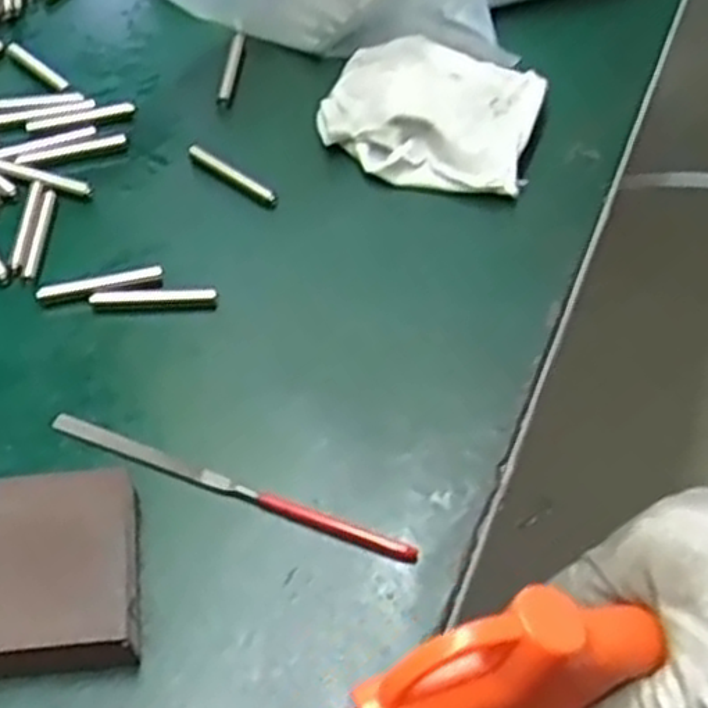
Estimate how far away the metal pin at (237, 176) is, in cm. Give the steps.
Endpoints: (187, 149), (275, 203)
Real span ≈ 5.3 cm
Apparent span = sqrt((275 - 187)^2 + (203 - 149)^2) = 103 px
Focal length ≈ 970 px
Depth = focal length * real span / apparent span = 970 * 5.3 / 103 = 49.9 cm
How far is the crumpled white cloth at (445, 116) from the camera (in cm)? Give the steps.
Endpoints: (331, 88), (527, 146)
Real span ≈ 10.4 cm
Apparent span = sqrt((527 - 331)^2 + (146 - 88)^2) = 204 px
Depth = focal length * real span / apparent span = 970 * 10.4 / 204 = 49.5 cm
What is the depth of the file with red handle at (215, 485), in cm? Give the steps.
Endpoints: (54, 420), (418, 558)
Real span ≈ 15.5 cm
Apparent span = sqrt((418 - 54)^2 + (558 - 420)^2) = 389 px
Depth = focal length * real span / apparent span = 970 * 15.5 / 389 = 38.7 cm
